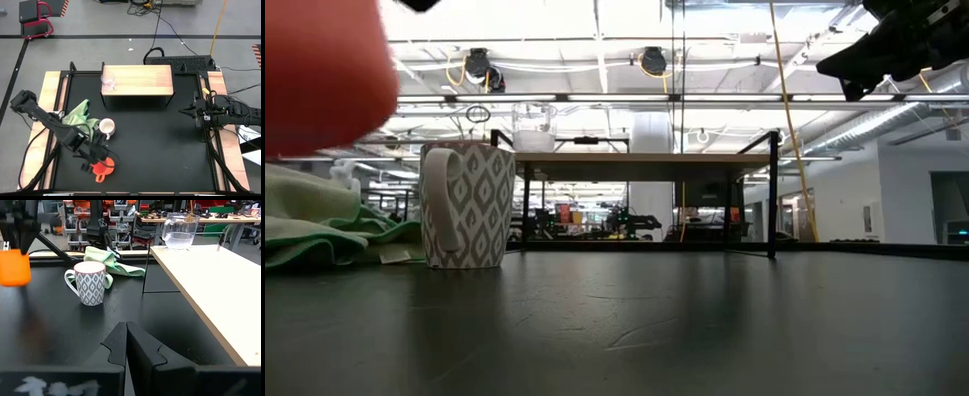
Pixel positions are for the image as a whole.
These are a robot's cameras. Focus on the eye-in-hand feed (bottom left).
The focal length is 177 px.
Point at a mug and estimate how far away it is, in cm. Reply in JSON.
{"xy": [12, 266], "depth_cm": 43.4}
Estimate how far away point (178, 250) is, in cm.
45.0
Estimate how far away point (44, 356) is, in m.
0.35
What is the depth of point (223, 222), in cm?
229.0
